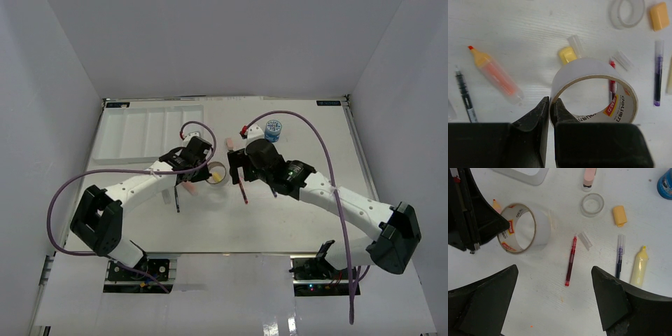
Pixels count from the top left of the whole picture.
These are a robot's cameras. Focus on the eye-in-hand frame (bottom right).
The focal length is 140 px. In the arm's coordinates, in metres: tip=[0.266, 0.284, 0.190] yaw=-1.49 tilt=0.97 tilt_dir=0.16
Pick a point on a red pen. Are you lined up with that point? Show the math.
Red pen: pixel (570, 260)
Where the gripper would land if lowered straight down: (566, 266)
Error right in the picture ≈ 0.010 m
Error up in the picture ≈ 0.013 m
Picture right, in the arm's axes = (cos(yaw), sin(yaw)) = (cos(-1.49), sin(-1.49)) = (0.081, -0.997)
Picture up, in the arm's axes = (-sin(yaw), cos(yaw)) = (0.997, 0.081)
Move = error right × picture right + error up × picture up = 0.010 × (0.081, -0.997) + 0.013 × (0.997, 0.081) = (0.014, -0.009) m
Goal = tip + move = (0.266, 0.284) + (0.014, -0.009) = (0.280, 0.275) m
Length of the move = √(0.014² + (-0.009)²) = 0.017 m
Lined up (within 0.02 m)? 0.017 < 0.02, so yes
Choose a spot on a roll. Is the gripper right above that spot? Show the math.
Roll: pixel (530, 227)
Where the gripper would land if lowered straight down: (566, 266)
Error right in the picture ≈ -0.088 m
Error up in the picture ≈ 0.094 m
Picture right, in the arm's axes = (cos(yaw), sin(yaw)) = (cos(-1.49), sin(-1.49)) = (0.081, -0.997)
Picture up, in the arm's axes = (-sin(yaw), cos(yaw)) = (0.997, 0.081)
Move = error right × picture right + error up × picture up = -0.088 × (0.081, -0.997) + 0.094 × (0.997, 0.081) = (0.087, 0.095) m
Goal = tip + move = (0.266, 0.284) + (0.087, 0.095) = (0.353, 0.379) m
Length of the move = √(0.087² + 0.095²) = 0.129 m
Lined up (within 0.02 m)? 0.129 ≥ 0.02, so no
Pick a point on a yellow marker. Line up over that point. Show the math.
Yellow marker: pixel (639, 266)
Where the gripper would land if lowered straight down: (566, 266)
Error right in the picture ≈ 0.161 m
Error up in the picture ≈ 0.003 m
Picture right, in the arm's axes = (cos(yaw), sin(yaw)) = (cos(-1.49), sin(-1.49)) = (0.081, -0.997)
Picture up, in the arm's axes = (-sin(yaw), cos(yaw)) = (0.997, 0.081)
Move = error right × picture right + error up × picture up = 0.161 × (0.081, -0.997) + 0.003 × (0.997, 0.081) = (0.016, -0.160) m
Goal = tip + move = (0.266, 0.284) + (0.016, -0.160) = (0.282, 0.124) m
Length of the move = √(0.016² + (-0.160)²) = 0.161 m
Lined up to begin with (within 0.02 m)? 0.161 ≥ 0.02, so no
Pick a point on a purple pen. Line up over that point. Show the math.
Purple pen: pixel (619, 257)
Where the gripper would land if lowered straight down: (566, 266)
Error right in the picture ≈ 0.119 m
Error up in the picture ≈ 0.021 m
Picture right, in the arm's axes = (cos(yaw), sin(yaw)) = (cos(-1.49), sin(-1.49)) = (0.081, -0.997)
Picture up, in the arm's axes = (-sin(yaw), cos(yaw)) = (0.997, 0.081)
Move = error right × picture right + error up × picture up = 0.119 × (0.081, -0.997) + 0.021 × (0.997, 0.081) = (0.031, -0.117) m
Goal = tip + move = (0.266, 0.284) + (0.031, -0.117) = (0.297, 0.167) m
Length of the move = √(0.031² + (-0.117)²) = 0.121 m
Lined up to begin with (within 0.02 m)? 0.121 ≥ 0.02, so no
